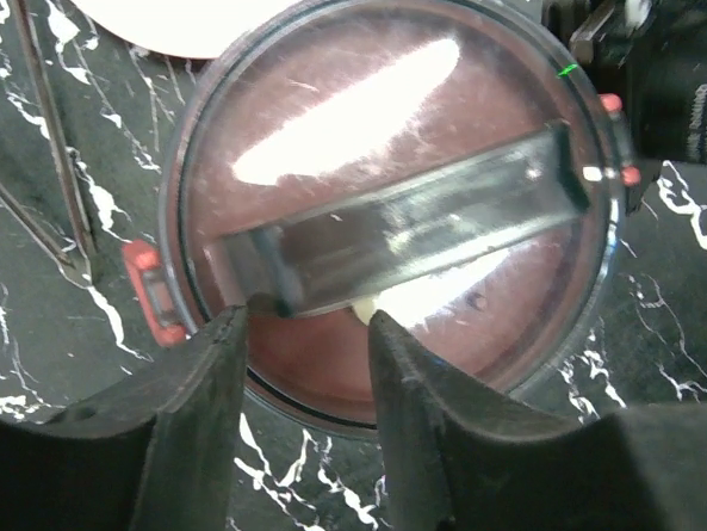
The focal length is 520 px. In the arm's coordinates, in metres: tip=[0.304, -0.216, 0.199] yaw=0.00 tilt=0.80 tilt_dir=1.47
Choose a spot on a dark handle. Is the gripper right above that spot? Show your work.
Dark handle: pixel (415, 215)
Going straight down, the gripper lands at: (306, 316)
Error right in the image: about 0.027 m
Error up in the image: about 0.030 m
Image right, in the arm's axes = (cos(yaw), sin(yaw)) = (cos(0.00), sin(0.00)) = (1.000, 0.000)
Image up, in the arm's axes = (-sin(yaw), cos(yaw)) = (0.000, 1.000)
Move = error right * image right + error up * image up = 0.027 * (1.000, 0.000) + 0.030 * (0.000, 1.000) = (0.027, 0.030) m
Target = tip + move = (0.304, -0.216) + (0.027, 0.030) = (0.331, -0.186) m
Length of the move = sqrt(0.027^2 + 0.030^2) = 0.040 m
Lined up (within 0.02 m)? 0.040 >= 0.02, so no
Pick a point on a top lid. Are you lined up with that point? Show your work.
Top lid: pixel (332, 84)
Going straight down, the gripper lands at: (306, 316)
Error right in the image: about 0.009 m
Error up in the image: about 0.070 m
Image right, in the arm's axes = (cos(yaw), sin(yaw)) = (cos(0.00), sin(0.00)) = (1.000, 0.000)
Image up, in the arm's axes = (-sin(yaw), cos(yaw)) = (0.000, 1.000)
Move = error right * image right + error up * image up = 0.009 * (1.000, 0.000) + 0.070 * (0.000, 1.000) = (0.009, 0.070) m
Target = tip + move = (0.304, -0.216) + (0.009, 0.070) = (0.313, -0.146) m
Length of the move = sqrt(0.009^2 + 0.070^2) = 0.071 m
Lined up (within 0.02 m)? 0.071 >= 0.02, so no
